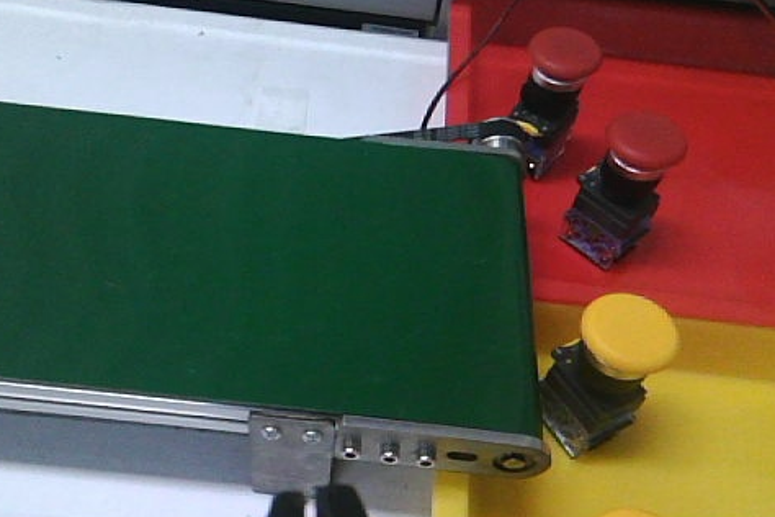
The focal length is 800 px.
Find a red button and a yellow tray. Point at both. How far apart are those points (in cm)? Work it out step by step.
Red button: at (566, 56), depth: about 41.5 cm
Yellow tray: at (730, 454), depth: about 37.3 cm
Gap across the image: about 20.6 cm
Depth gap = 41.5 - 37.3 = 4.2 cm
Distance = sqrt(gap across the image^2 + depth gap^2) = sqrt(20.6^2 + 4.2^2) = 21.0 cm
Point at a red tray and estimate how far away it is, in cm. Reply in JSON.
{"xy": [739, 249], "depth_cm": 44.4}
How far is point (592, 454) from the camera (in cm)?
37.0
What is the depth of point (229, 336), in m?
0.316
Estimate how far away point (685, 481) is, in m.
0.363
